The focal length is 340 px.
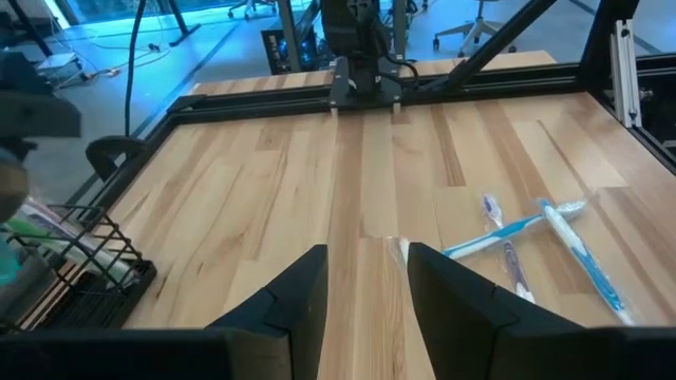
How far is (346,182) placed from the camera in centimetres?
46.0

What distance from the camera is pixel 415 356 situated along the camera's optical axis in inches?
11.04

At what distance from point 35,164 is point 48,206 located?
2.712m

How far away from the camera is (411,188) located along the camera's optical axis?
0.432 metres

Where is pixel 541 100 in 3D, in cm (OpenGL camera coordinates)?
(32.2, 14.8, -54.4)

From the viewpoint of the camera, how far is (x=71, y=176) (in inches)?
83.04

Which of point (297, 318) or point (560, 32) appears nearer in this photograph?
point (297, 318)

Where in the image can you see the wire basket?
[78, 268]

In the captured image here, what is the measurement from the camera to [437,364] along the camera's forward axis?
84 mm

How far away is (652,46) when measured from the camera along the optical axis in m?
2.261

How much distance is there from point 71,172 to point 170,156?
7.024 ft

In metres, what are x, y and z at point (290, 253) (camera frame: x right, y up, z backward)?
(-0.054, -0.067, -0.379)

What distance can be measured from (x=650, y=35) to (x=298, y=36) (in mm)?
2463

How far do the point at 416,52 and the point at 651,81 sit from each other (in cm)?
244.9

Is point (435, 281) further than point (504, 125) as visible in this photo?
No

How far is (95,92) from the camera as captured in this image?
3.104 meters

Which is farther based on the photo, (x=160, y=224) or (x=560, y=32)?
(x=560, y=32)

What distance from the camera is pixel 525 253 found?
13.29 inches
